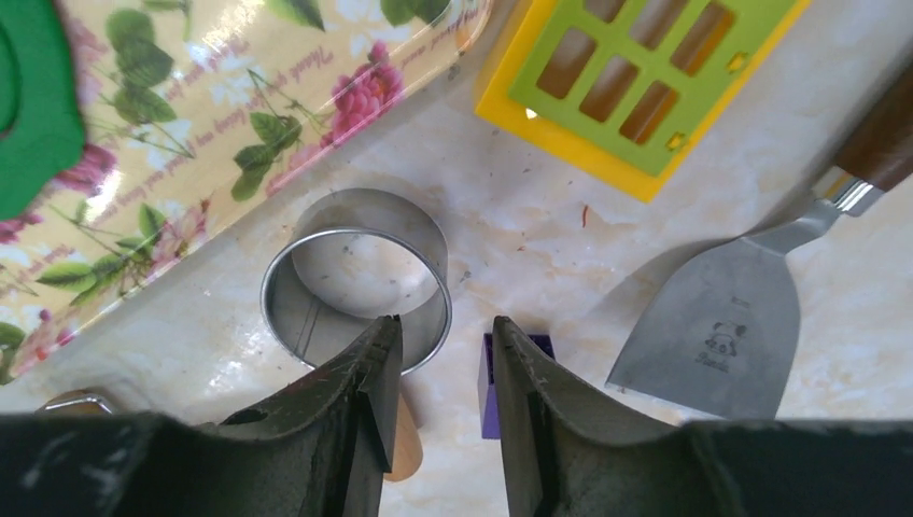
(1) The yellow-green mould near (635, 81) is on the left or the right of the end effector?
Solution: right
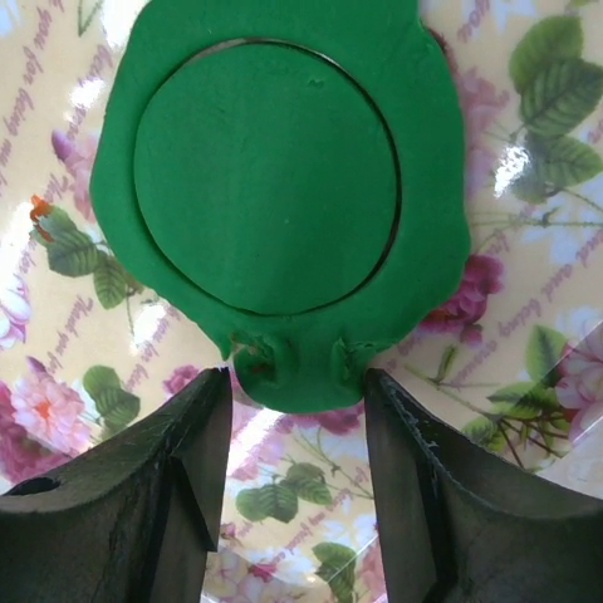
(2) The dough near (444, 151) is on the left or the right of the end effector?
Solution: right
